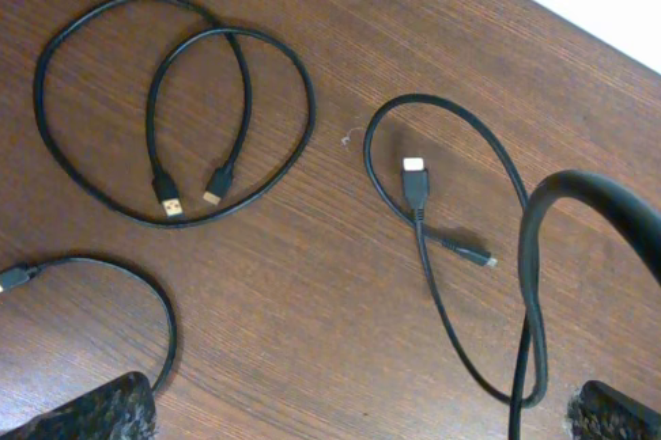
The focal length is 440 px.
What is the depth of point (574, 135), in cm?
38.3
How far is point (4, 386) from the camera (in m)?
0.341
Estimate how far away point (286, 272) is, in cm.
36.1
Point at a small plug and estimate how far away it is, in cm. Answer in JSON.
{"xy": [162, 182], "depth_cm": 34.8}
